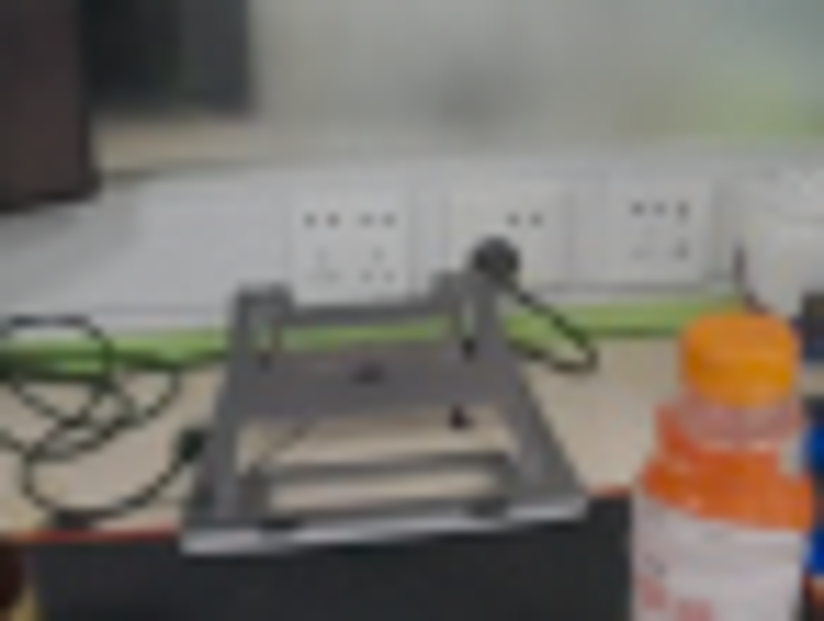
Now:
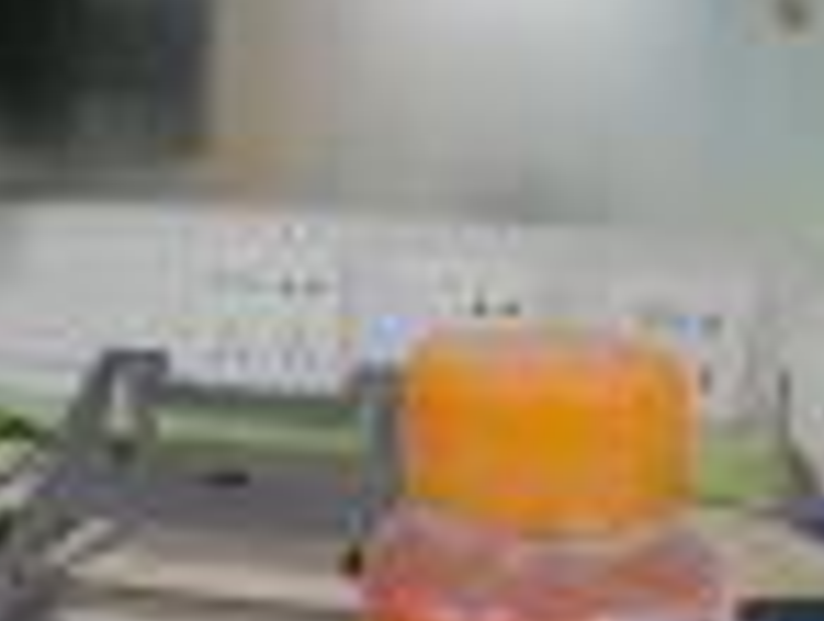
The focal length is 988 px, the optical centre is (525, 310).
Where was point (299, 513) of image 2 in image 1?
[418, 390]
